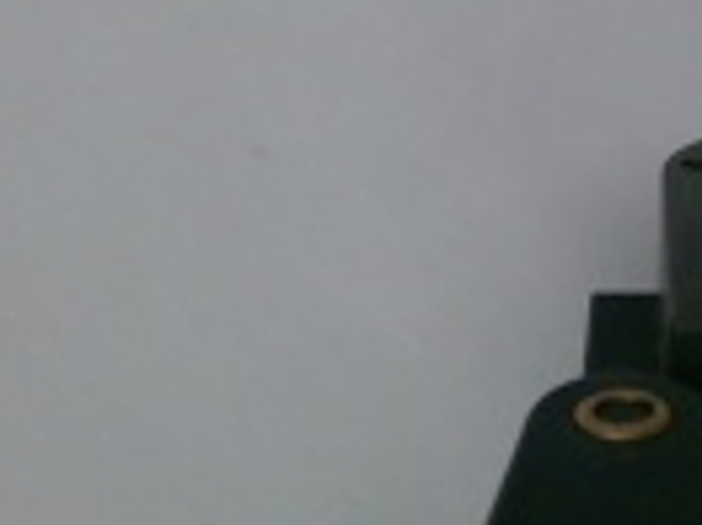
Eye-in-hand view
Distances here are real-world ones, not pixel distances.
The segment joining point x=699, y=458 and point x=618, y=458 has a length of 0.5 cm.
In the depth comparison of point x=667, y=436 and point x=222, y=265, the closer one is point x=667, y=436.
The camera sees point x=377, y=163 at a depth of 11.6 cm.
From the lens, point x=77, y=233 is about 12.6 cm away.
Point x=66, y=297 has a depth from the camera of 12.6 cm.
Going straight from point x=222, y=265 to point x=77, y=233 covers 1.6 cm.
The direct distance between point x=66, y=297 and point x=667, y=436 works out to 7.5 cm.
